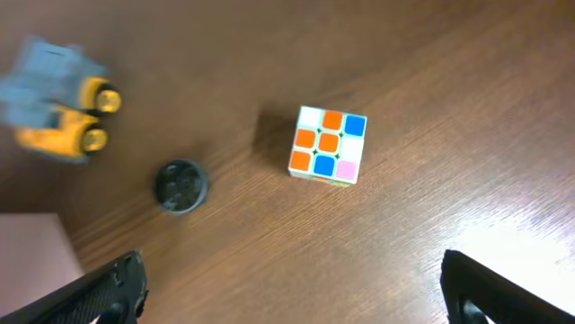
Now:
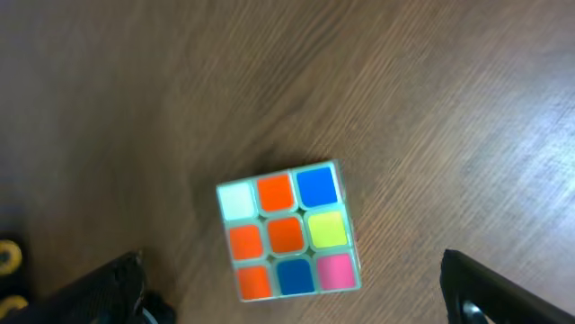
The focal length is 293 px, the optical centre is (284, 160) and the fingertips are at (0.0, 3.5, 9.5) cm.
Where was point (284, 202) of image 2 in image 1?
[335, 127]
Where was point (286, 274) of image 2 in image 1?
[319, 162]
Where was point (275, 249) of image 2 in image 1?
[319, 147]
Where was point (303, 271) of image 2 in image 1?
[330, 164]
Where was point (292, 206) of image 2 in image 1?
[338, 130]
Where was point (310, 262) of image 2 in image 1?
[335, 161]
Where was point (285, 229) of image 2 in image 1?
[329, 139]
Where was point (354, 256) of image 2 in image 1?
[359, 166]
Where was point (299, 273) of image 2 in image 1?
[327, 164]
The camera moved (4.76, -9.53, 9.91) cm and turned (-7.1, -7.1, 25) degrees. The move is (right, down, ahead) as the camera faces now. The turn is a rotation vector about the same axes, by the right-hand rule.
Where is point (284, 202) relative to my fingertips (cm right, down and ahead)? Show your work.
In image 1: (335, 127)
Lens distortion: small
Without the rotation = (335, 127) rotated by (7.1, 7.1, -25) degrees = (346, 61)
Parallax in y = 61 - 202 = -141 px
Pixels from centre = 61 - 160 = -99 px
Depth = (focal length * move down - pixels from centre * move ahead) / parallax = (293 * (-9.53) - (-99) * 9.91) / (-141) = (-2792.29 - (-981.09)) / (-141) = -1811.2 / (-141) = 12.8 cm
Right of the camera = (x - centre x) * depth / focal length = (284 - 284) * 12.8 / 293 = 0.0 cm
Down from the camera = (y - centre y) * depth / focal length = (202 - 160) * 12.8 / 293 = 1.8 cm
Offset = (right, down, depth) - fingertips = (0.0, 1.8, 12.8) - (0.0, 3.5, 9.5) = (0.0, -1.7, 3.3) cm
Is that point where the fingertips would close? no
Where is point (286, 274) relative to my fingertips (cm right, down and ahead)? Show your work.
In image 1: (319, 162)
Lens distortion: small
Without the rotation = (319, 162) rotated by (7.1, 7.1, -25) degrees = (345, 103)
Parallax in y = 103 - 274 = -171 px
Pixels from centre = 103 - 160 = -57 px
Depth = (focal length * move down - pixels from centre * move ahead) / parallax = (293 * (-9.53) - (-57) * 9.91) / (-171) = (-2792.29 - (-564.87)) / (-171) = -2227.42 / (-171) = 13.0 cm
Right of the camera = (x - centre x) * depth / focal length = (286 - 284) * 13.0 / 293 = 0.1 cm
Down from the camera = (y - centre y) * depth / focal length = (274 - 160) * 13.0 / 293 = 5.1 cm
Offset = (right, down, depth) - fingertips = (0.1, 5.1, 13.0) - (0.0, 3.5, 9.5) = (0.1, 1.6, 3.5) cm
Is that point where the fingertips would close? no
